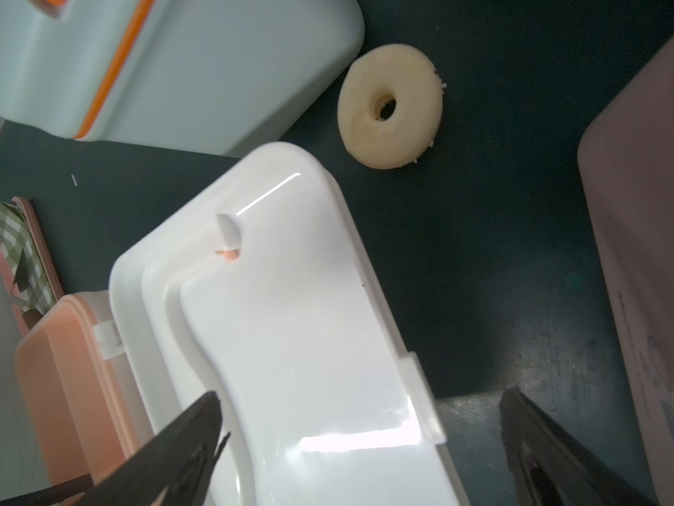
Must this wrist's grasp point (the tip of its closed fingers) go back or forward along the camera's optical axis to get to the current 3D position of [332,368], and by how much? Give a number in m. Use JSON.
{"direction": "forward", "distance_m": 0.038}

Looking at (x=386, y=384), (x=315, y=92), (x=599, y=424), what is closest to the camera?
(x=386, y=384)

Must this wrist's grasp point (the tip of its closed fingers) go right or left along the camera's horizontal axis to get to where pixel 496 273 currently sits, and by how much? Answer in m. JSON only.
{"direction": "right", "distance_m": 0.100}

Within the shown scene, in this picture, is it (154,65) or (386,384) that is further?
(154,65)

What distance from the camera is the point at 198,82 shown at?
162mm

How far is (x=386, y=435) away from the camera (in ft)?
0.407

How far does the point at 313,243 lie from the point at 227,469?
13.7 centimetres

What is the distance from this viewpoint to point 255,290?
14.8cm

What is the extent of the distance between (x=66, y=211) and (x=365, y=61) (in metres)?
0.567

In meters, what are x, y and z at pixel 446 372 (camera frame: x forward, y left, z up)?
(0.207, -0.082, -0.082)

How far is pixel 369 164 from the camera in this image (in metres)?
0.194

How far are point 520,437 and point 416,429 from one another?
43 millimetres

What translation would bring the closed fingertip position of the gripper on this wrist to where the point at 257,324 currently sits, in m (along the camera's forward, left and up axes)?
(0.055, 0.047, 0.015)

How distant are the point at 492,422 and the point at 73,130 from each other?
300mm

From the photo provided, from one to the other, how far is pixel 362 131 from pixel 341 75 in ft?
0.205

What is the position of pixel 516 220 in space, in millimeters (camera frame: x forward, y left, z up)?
(172, -114, 19)

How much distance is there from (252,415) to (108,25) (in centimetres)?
18.1

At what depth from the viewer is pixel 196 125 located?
192 millimetres

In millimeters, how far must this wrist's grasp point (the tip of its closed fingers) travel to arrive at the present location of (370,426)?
41

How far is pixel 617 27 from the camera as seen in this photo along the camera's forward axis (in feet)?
0.453

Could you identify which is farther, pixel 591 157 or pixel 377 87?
pixel 377 87

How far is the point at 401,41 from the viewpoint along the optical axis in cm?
19.4

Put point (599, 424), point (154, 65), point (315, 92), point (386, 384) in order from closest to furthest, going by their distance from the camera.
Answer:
1. point (386, 384)
2. point (154, 65)
3. point (599, 424)
4. point (315, 92)

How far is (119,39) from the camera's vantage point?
0.125m

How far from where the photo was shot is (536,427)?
7.3cm

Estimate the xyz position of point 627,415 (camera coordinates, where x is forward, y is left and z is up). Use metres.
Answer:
(0.155, -0.169, -0.088)

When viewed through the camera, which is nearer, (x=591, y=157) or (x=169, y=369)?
(x=591, y=157)
